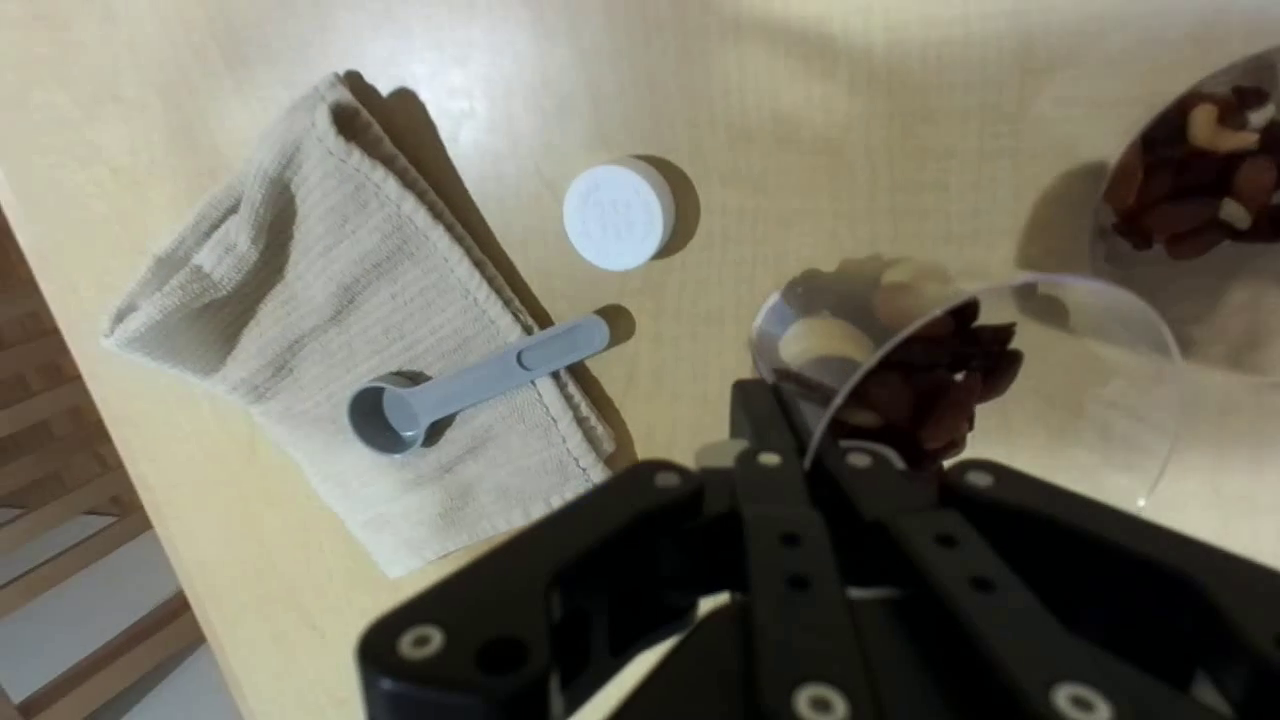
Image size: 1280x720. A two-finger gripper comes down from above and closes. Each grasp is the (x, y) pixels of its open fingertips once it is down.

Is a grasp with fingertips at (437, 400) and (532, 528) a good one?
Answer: No

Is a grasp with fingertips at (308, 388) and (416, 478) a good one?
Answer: No

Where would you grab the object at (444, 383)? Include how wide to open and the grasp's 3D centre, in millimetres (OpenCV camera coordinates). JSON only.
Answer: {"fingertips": [[406, 351], [466, 429]], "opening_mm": 48, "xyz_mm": [-102, 15, 360]}

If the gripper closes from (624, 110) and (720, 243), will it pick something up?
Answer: No

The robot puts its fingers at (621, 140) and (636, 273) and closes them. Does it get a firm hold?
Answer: Yes

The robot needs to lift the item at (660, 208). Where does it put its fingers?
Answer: [[582, 143], [670, 274]]

